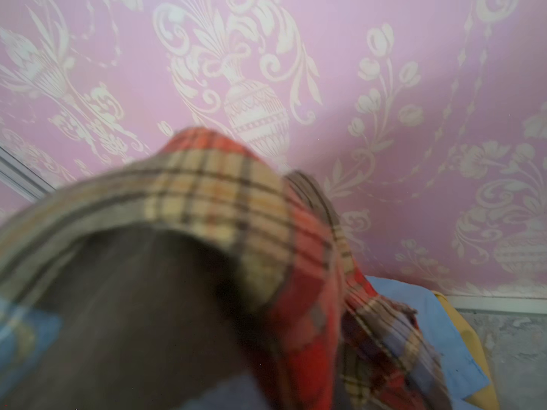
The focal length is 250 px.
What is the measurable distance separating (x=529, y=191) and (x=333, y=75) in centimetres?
24.5

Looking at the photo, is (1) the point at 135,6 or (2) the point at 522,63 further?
(1) the point at 135,6

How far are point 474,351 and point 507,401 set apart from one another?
5.8cm

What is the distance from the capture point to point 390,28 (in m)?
0.20

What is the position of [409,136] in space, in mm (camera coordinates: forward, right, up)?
(261, 146, 68)

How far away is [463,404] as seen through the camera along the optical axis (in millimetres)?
297

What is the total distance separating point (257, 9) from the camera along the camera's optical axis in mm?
224

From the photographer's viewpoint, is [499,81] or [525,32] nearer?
[525,32]

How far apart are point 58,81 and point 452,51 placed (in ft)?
1.58

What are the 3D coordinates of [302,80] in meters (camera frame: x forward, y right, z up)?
(0.256, 0.031, 0.119)

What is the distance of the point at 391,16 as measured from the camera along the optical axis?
195mm

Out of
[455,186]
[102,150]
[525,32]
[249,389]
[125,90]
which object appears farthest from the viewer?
[102,150]

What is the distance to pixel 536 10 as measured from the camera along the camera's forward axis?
165mm

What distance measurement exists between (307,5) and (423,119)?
148 millimetres

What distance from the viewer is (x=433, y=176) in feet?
0.93

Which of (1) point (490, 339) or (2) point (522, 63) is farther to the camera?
(1) point (490, 339)

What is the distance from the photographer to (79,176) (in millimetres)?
551

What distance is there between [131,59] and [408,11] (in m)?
0.30

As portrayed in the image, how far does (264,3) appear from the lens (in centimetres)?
21.9

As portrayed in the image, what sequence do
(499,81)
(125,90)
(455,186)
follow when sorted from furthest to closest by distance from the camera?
(125,90) → (455,186) → (499,81)

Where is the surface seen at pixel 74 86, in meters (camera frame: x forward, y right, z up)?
(0.369, -0.275, 0.155)

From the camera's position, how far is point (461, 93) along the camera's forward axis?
0.710 feet
